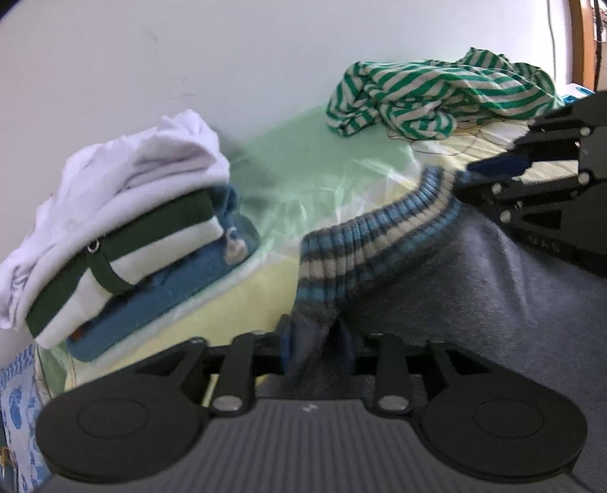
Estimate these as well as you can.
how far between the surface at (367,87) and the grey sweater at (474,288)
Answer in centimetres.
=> About 26.9 cm, straight-line.
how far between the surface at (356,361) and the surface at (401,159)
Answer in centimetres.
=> About 23.3 cm, straight-line.
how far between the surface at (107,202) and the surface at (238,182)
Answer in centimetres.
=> About 19.1 cm, straight-line.
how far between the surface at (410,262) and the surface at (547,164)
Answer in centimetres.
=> About 21.7 cm, straight-line.
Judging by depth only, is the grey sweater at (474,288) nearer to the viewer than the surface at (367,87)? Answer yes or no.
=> Yes
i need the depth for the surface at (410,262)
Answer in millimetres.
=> It's roughly 158 mm from the lens.
